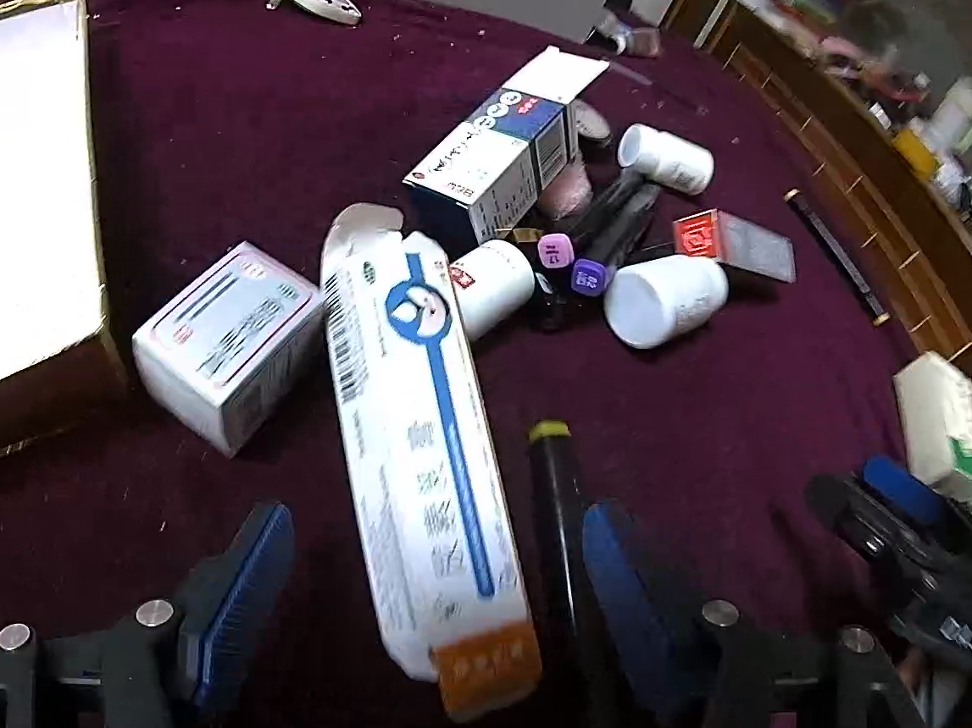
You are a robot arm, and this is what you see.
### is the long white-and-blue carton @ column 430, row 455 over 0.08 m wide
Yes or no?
no

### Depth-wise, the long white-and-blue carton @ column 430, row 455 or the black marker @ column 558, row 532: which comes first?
long white-and-blue carton

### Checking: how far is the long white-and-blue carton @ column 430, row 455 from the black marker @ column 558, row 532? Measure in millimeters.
53

